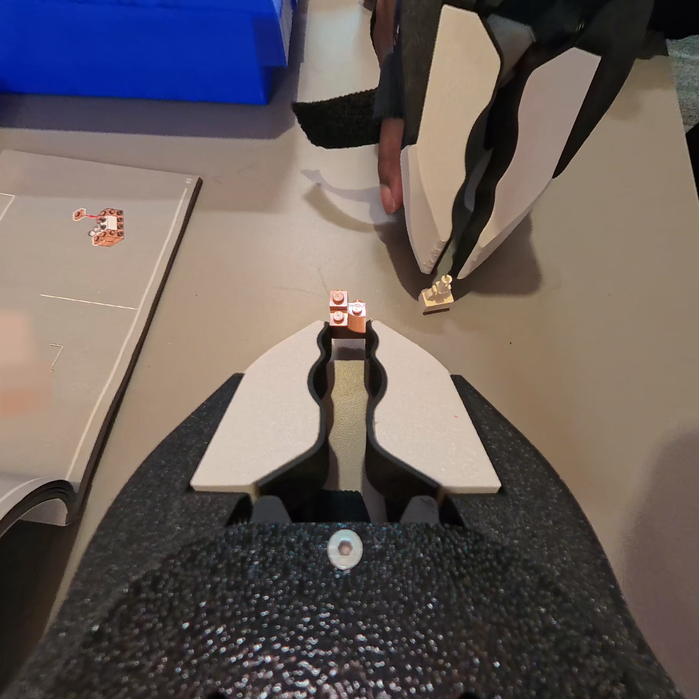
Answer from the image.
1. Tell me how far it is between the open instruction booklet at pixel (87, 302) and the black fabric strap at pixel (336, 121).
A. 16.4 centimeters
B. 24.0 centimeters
A. 16.4 centimeters
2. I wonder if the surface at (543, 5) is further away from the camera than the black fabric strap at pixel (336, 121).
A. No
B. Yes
A. No
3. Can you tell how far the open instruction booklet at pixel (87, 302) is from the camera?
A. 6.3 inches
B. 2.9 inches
A. 6.3 inches
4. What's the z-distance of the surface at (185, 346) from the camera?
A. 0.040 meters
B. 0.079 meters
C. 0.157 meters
C. 0.157 meters
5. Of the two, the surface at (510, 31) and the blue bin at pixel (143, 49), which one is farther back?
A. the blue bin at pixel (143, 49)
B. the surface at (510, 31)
A. the blue bin at pixel (143, 49)
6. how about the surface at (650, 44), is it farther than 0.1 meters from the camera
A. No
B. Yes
B. Yes
